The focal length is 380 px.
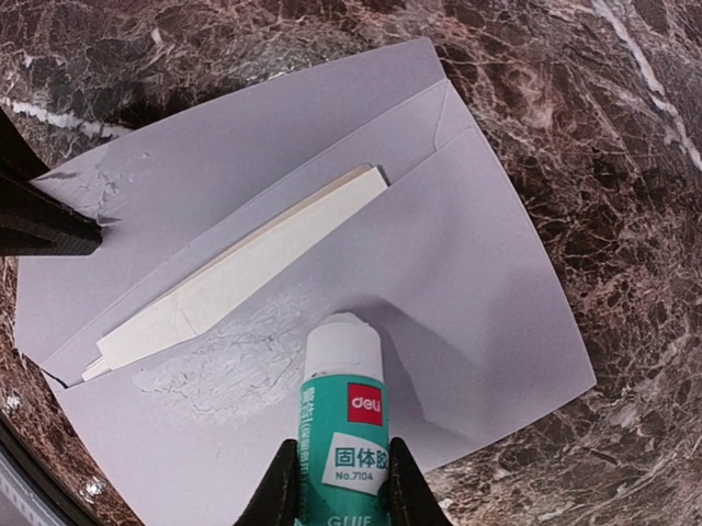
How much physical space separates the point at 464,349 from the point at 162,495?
156mm

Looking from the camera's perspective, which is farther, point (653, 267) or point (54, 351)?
point (54, 351)

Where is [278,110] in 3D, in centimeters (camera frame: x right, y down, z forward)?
(-1.8, -4.4, 10.1)

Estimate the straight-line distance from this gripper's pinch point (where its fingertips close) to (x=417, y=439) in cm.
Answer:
3.5

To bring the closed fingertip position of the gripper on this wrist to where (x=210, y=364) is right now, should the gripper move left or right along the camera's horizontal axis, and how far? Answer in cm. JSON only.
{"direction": "left", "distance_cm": 4.6}

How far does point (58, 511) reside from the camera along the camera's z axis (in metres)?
0.178

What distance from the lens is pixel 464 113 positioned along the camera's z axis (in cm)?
9.9

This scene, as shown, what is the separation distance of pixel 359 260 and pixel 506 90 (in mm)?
68

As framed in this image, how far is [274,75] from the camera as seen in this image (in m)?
0.107

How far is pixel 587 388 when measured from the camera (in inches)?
4.08

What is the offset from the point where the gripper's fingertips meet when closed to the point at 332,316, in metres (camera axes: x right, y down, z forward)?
(-0.003, -0.037, 0.015)

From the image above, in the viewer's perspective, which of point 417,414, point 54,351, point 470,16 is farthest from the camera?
point 54,351

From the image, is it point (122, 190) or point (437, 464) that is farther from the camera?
point (437, 464)

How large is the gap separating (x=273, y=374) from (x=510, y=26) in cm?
13.5

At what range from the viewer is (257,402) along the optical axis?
0.123 m

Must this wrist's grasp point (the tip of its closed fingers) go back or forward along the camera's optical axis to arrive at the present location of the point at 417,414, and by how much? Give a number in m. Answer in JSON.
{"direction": "forward", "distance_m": 0.021}

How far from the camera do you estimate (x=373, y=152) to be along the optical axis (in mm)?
104

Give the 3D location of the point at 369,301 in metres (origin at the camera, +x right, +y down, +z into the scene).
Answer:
(0.008, 0.011, 0.111)

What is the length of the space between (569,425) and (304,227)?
11.3cm

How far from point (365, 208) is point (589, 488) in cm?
13.9

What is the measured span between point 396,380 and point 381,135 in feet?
0.245

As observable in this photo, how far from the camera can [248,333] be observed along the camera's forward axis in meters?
0.119

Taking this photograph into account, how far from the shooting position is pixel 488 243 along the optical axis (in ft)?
0.338

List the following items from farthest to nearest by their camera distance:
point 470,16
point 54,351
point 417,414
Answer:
1. point 54,351
2. point 417,414
3. point 470,16

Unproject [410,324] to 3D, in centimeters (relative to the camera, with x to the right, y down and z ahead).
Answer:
(2.1, 1.8, 11.0)

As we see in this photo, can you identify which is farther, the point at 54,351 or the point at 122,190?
the point at 54,351

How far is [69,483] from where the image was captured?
0.166m
